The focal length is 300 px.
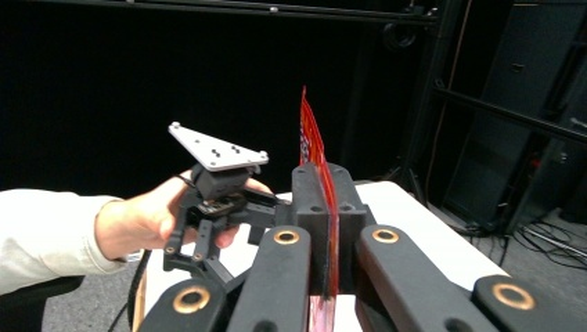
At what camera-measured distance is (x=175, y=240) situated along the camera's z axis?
0.25m

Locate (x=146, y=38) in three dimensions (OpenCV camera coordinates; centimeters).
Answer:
(-51.6, -45.0, 105.0)

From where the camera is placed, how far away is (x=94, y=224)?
1.026 ft

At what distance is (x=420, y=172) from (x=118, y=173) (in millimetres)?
1487

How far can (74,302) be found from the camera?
1.21 metres

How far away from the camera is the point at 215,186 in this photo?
27.1cm

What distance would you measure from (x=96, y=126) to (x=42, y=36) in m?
0.32

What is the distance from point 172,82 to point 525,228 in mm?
2028

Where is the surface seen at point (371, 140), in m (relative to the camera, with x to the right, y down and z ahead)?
(0.431, -0.140, 1.649)

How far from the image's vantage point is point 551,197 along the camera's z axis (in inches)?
65.25

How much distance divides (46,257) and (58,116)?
957 mm

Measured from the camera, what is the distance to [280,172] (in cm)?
151.4

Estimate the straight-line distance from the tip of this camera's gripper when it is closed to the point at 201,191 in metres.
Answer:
0.19

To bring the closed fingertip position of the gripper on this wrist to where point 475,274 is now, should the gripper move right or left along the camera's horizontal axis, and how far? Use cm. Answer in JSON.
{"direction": "right", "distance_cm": 29.5}

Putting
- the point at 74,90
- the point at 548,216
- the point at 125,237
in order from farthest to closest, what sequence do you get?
the point at 548,216 > the point at 74,90 > the point at 125,237

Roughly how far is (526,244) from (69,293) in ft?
7.44

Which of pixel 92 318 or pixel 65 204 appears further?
pixel 92 318

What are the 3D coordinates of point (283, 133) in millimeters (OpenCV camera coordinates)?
(-47, -153, 1423)

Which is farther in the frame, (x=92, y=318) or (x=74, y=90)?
(x=92, y=318)

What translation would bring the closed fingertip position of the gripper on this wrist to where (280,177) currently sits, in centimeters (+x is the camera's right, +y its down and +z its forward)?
(-7.3, 5.3, 141.9)

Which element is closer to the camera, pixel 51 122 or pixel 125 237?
pixel 125 237

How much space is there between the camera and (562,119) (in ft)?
4.44

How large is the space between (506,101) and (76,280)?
1732mm

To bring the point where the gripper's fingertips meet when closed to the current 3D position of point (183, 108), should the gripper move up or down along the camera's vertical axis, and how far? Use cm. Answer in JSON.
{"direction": "up", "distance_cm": 23.6}

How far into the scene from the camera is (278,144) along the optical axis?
1.44 metres

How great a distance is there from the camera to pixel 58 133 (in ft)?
3.52

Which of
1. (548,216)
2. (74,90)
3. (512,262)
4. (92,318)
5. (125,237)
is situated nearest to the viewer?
(125,237)
